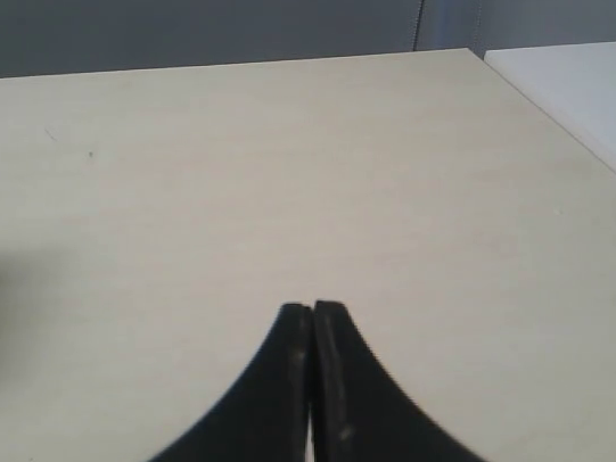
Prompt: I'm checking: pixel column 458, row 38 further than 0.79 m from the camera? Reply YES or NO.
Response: YES

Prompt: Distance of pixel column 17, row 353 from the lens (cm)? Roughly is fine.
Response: around 35 cm

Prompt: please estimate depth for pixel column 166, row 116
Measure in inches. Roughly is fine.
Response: around 23 in

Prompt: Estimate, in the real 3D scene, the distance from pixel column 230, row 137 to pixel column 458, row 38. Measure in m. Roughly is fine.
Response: around 0.65 m

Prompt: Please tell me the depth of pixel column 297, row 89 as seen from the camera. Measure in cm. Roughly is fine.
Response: around 63 cm

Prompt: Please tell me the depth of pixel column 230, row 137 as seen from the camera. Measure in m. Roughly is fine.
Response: around 0.54 m

